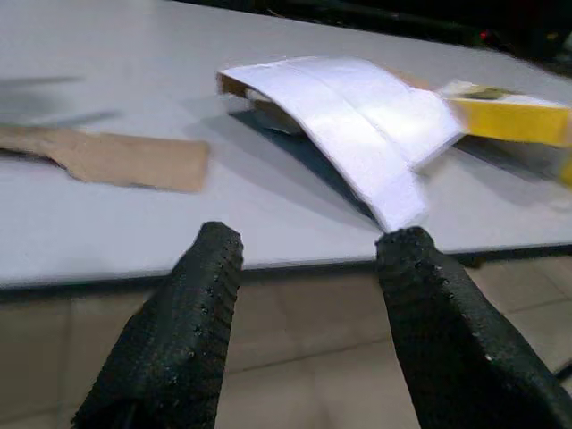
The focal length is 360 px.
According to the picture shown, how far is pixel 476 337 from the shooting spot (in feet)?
0.200

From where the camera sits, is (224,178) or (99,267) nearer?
(99,267)

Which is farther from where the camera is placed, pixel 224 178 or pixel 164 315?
pixel 224 178

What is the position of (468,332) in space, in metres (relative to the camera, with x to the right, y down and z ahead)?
(0.032, 0.021, 0.063)

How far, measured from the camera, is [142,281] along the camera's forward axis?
0.168 meters

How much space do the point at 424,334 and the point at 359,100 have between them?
8.26 inches

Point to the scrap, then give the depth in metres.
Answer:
[116,159], 0.229 metres

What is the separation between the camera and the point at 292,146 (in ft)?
0.942

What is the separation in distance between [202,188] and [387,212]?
0.116 meters

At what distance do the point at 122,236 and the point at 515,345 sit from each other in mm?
171

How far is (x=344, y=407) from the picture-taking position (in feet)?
2.717

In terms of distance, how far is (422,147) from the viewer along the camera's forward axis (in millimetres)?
257

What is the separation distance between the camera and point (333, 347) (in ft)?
3.042

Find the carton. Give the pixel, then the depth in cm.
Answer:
(357, 116), 24.5 cm

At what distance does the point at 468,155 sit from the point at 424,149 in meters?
0.110

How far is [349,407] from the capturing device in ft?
2.716

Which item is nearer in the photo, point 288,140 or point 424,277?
point 424,277

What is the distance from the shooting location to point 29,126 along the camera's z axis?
0.246 m

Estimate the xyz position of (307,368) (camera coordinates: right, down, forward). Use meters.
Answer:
(0.054, 0.380, 0.878)
